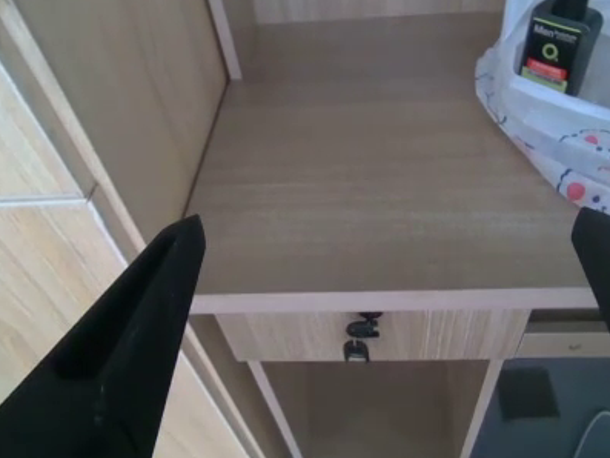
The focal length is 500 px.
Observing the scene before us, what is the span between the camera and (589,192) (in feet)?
1.380

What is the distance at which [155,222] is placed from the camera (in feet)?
1.441

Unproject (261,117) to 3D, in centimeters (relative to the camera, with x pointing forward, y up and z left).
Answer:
(57.6, 12.3, 4.6)

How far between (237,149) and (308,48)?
20.4 centimetres

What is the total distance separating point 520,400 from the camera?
983 mm

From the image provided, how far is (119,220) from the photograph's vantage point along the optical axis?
0.393m

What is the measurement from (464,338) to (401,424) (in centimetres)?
47.3

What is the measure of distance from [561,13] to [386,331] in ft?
1.131

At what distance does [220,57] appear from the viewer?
2.007ft

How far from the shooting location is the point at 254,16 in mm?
707

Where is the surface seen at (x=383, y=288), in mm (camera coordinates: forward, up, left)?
(409, -50, -66)

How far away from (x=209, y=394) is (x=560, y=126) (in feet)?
1.489

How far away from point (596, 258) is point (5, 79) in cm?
30.6

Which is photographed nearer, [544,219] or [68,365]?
[68,365]

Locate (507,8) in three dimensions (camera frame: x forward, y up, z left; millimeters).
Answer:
(467, 206, -191)

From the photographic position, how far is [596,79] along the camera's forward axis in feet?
1.744

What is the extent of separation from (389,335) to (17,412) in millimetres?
423

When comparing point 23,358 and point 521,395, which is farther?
point 521,395

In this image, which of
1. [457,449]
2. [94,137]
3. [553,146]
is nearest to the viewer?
[94,137]

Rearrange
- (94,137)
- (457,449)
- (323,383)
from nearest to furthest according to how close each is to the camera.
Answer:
(94,137) < (457,449) < (323,383)

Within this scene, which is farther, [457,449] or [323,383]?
[323,383]

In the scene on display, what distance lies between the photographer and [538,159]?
459mm

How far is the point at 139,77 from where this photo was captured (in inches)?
16.25
